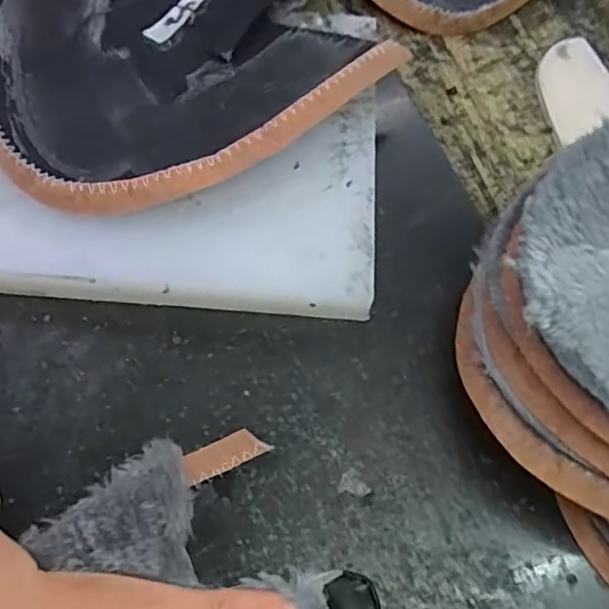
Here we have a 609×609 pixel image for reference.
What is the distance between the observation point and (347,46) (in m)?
0.341

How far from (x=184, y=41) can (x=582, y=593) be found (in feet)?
1.146

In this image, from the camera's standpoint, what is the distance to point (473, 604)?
10.13 inches

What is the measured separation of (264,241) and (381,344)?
8.1cm

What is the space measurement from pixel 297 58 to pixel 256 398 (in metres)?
0.192

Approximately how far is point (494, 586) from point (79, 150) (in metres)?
0.288

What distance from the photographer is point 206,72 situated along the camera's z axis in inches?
13.01

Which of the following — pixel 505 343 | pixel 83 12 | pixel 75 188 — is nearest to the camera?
pixel 505 343

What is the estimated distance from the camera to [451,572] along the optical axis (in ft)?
0.860

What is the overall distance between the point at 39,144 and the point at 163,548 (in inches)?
8.36

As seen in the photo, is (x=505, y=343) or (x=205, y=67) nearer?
(x=505, y=343)

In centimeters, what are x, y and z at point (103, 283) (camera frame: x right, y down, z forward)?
(-10.1, -1.1, 28.8)

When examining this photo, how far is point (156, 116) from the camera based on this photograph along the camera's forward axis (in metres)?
0.316

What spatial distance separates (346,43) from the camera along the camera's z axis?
0.343 m

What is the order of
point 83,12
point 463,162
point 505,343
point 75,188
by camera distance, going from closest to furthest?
point 505,343, point 75,188, point 83,12, point 463,162

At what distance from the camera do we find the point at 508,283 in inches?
10.29

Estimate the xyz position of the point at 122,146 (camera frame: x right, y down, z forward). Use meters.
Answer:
(-0.096, -0.083, 0.304)

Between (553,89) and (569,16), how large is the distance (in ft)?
0.265

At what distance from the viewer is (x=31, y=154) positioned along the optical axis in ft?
0.984

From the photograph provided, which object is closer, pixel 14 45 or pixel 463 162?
pixel 14 45

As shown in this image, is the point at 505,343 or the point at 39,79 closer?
the point at 505,343

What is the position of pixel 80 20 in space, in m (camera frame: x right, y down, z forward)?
(-0.128, -0.160, 0.327)

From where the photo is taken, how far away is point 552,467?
0.803 feet
